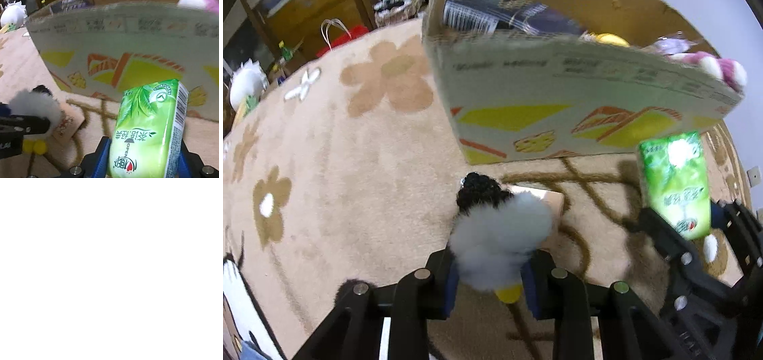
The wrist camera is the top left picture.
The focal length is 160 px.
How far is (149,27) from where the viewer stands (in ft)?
0.31

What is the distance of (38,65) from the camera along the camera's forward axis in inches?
11.31

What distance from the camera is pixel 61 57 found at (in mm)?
162

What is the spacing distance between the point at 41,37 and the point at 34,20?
2.1 centimetres

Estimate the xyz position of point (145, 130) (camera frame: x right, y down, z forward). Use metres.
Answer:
(0.022, 0.026, 0.092)

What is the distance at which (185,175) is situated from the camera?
0.07m

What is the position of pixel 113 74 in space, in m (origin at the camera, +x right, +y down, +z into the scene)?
(0.004, -0.014, 0.146)

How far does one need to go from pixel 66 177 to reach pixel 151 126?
5.8 centimetres

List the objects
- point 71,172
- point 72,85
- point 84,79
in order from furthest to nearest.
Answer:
point 72,85 → point 84,79 → point 71,172

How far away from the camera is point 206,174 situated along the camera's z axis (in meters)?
0.06

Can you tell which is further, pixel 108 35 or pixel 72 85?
pixel 72 85

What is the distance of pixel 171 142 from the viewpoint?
81 mm

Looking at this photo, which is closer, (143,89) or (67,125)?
(143,89)

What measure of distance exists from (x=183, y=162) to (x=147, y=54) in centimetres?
8.0

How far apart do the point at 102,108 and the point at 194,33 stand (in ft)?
0.42

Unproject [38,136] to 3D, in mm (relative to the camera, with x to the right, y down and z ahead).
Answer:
(-78, 48, 150)

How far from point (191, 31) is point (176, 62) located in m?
0.03

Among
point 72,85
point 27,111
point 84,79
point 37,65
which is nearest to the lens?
point 27,111

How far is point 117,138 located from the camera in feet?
0.34

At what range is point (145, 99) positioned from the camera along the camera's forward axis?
0.11 m

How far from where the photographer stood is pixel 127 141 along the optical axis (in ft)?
0.31

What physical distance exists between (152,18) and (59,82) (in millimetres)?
153

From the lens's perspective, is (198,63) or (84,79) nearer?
(198,63)
